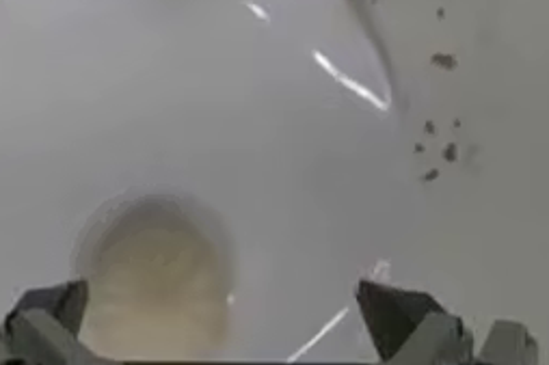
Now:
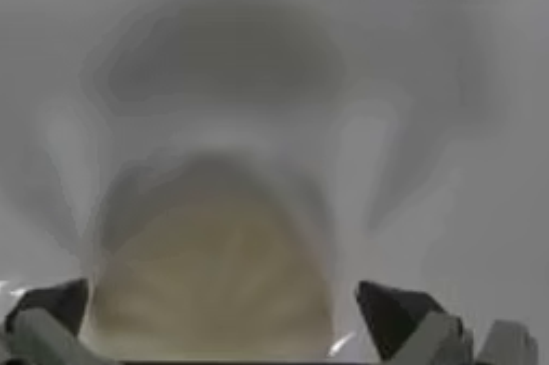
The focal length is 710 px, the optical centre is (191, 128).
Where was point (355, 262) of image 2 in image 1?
[242, 263]
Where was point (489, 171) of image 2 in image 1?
[325, 202]
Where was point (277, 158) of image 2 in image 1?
[189, 198]
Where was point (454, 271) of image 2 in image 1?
[306, 266]
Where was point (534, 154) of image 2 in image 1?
[353, 190]
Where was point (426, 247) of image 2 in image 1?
[287, 252]
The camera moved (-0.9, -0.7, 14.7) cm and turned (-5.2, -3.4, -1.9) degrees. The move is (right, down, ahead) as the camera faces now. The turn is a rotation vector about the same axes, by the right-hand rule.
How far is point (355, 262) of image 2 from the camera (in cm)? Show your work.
Match in image 1: (242, 263)
Lens distortion: small
Corrected for the turn = (242, 263) rotated by (5.2, 3.4, 1.9) degrees = (280, 200)
Disparity in x = 280 - 355 = -75 px
Pixels from centre = 280 - 191 = 89 px
Depth = (focal length * move right - pixels from centre * move ahead) / disparity = (710 * (-0.9) - 89 * 14.7) / (-75) = (-639 - 1308.3) / (-75) = -1947.3 / (-75) = 26.0 cm
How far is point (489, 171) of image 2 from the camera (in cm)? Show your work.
Match in image 1: (325, 202)
Lens distortion: small
Corrected for the turn = (325, 202) rotated by (5.2, 3.4, 1.9) degrees = (367, 143)
Disparity in x = 367 - 489 = -122 px
Pixels from centre = 367 - 191 = 176 px
Depth = (focal length * move right - pixels from centre * move ahead) / disparity = (710 * (-0.9) - 176 * 14.7) / (-122) = (-639 - 2587.2) / (-122) = -3226.2 / (-122) = 26.4 cm
